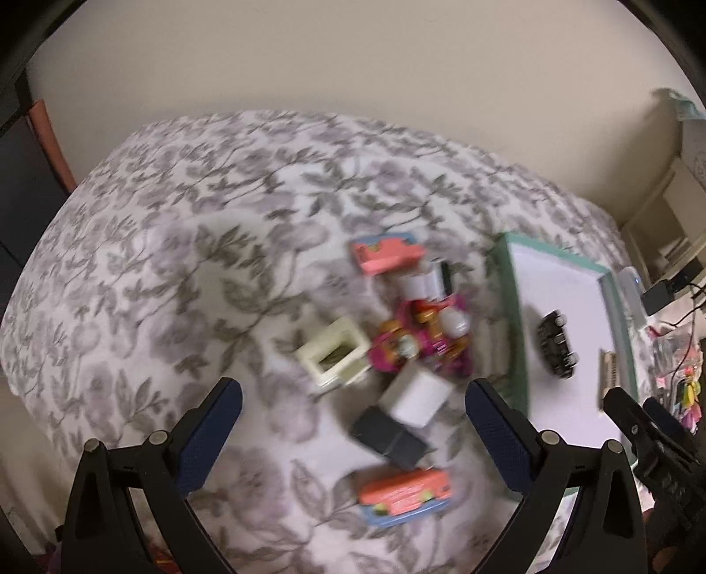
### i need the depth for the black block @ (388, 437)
0.167 meters.

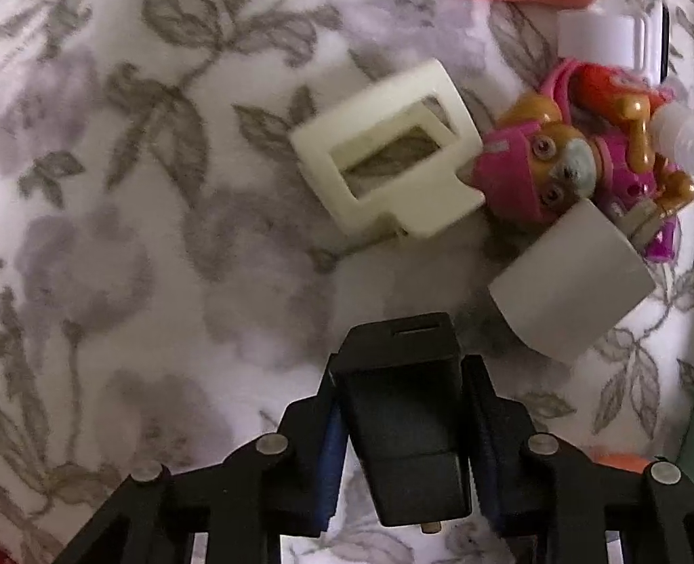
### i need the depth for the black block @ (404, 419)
0.090 meters.

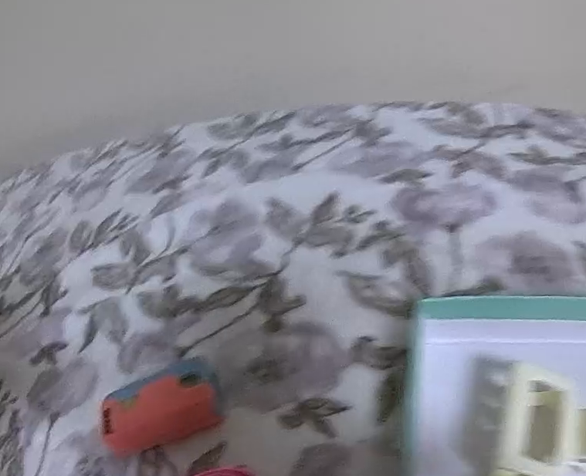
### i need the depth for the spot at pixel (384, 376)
0.233 meters.

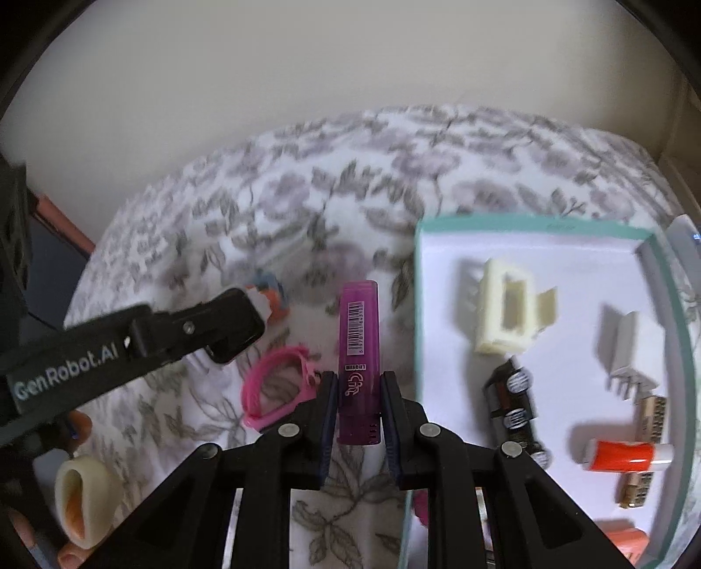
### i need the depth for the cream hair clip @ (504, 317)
0.137 meters.

